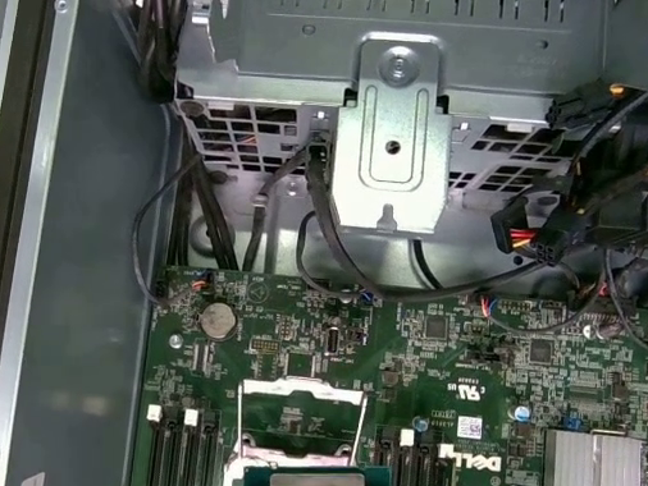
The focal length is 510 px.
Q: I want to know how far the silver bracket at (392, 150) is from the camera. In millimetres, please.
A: 217 millimetres
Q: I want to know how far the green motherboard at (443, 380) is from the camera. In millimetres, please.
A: 282 millimetres
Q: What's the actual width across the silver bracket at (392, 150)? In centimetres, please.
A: 4.7 centimetres
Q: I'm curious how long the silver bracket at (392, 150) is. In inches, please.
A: 3.3 inches
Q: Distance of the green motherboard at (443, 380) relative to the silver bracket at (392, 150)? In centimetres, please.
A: 13.4 centimetres
